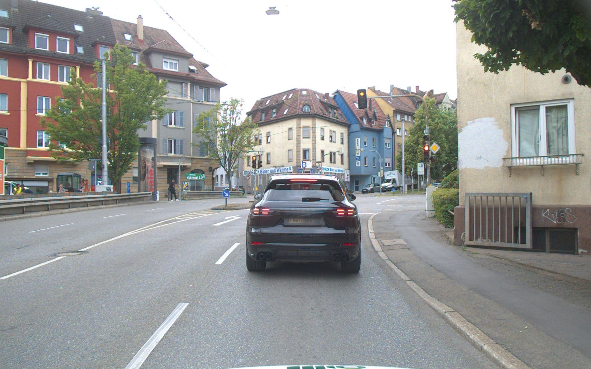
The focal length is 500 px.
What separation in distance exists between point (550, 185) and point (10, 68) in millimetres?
52715

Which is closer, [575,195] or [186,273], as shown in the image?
[186,273]

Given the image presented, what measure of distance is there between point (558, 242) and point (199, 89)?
56.0 meters

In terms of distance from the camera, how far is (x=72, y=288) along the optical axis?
7090mm

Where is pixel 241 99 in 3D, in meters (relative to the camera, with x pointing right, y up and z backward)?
(-6.84, 9.16, -58.18)

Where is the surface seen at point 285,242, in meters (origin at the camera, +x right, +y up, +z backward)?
(-0.23, -0.92, -7.77)

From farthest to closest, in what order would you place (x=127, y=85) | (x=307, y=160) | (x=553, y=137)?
(x=307, y=160) > (x=127, y=85) > (x=553, y=137)

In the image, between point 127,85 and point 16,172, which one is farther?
point 16,172

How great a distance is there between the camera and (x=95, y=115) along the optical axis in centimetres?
3464

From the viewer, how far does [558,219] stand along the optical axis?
399 inches

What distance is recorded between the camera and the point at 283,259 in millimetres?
7861

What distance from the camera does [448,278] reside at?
7.82m

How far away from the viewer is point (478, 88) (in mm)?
11170

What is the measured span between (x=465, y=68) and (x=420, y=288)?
5999 millimetres

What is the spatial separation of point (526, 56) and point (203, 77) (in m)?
58.8

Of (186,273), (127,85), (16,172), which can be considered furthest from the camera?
(16,172)

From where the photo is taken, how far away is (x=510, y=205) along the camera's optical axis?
10669 millimetres

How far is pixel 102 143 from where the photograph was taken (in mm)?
35286

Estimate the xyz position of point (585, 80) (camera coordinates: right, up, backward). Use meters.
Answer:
(3.70, 1.25, -6.44)

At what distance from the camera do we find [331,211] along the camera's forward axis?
7.77 metres

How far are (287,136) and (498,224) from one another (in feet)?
218

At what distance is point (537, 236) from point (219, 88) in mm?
56685
